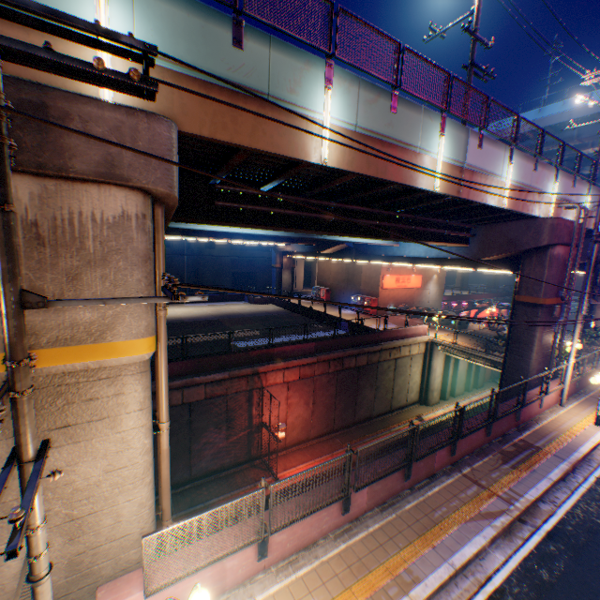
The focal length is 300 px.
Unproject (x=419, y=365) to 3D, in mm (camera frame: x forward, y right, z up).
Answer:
(26328, 10490, -5718)

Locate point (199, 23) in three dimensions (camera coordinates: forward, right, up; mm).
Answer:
(6176, -2075, 5684)

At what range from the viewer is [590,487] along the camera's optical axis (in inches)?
384

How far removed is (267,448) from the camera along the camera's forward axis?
19094 millimetres

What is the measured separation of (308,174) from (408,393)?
2224 centimetres

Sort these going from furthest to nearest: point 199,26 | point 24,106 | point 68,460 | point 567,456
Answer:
1. point 567,456
2. point 199,26
3. point 68,460
4. point 24,106

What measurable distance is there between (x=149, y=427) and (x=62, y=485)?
1638 mm

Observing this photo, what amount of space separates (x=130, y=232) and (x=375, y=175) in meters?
7.17

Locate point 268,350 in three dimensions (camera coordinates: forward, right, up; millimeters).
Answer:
(18203, -1906, -3043)

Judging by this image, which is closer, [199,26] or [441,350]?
[199,26]

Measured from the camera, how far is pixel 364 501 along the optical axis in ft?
26.4

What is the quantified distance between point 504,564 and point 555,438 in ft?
24.1

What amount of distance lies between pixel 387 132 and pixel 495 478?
11.5 m

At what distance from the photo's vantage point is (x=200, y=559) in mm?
5762

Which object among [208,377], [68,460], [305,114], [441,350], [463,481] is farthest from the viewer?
[441,350]

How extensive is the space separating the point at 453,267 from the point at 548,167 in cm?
782

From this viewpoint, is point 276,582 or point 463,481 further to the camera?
point 463,481

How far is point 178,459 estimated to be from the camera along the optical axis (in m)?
16.1

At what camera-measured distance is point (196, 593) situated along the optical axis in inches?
165

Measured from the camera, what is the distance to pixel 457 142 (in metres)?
11.2

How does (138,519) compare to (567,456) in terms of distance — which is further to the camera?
(567,456)

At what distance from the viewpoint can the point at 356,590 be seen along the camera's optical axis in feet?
20.6

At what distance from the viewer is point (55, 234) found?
4.94 meters
